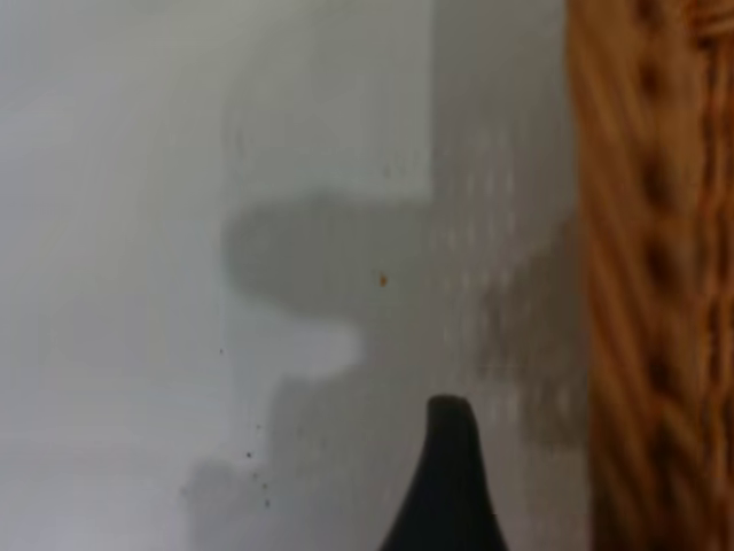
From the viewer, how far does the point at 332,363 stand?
0.187 metres

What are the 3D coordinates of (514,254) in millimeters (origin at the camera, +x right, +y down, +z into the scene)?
(36, -8, 183)

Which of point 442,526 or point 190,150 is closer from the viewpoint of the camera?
point 442,526

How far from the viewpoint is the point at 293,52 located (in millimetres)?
192

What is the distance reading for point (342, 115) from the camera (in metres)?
0.191

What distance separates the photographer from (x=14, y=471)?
0.604 ft

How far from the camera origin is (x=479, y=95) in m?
0.185

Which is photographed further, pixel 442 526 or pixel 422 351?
pixel 422 351

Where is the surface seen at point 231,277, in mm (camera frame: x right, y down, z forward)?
(-38, -2, 188)

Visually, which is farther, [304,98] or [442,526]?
[304,98]

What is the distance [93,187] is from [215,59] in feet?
0.156

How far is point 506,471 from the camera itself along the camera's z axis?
182 millimetres

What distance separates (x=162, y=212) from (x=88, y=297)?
0.097ft

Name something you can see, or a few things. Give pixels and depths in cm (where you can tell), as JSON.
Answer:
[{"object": "pale table", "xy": [116, 230], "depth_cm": 18.8}, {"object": "brown basket", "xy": [647, 276]}]

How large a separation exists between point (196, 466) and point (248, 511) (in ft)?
0.059

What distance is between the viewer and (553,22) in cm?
18.3

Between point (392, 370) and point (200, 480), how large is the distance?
0.190 feet

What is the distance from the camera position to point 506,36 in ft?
0.605
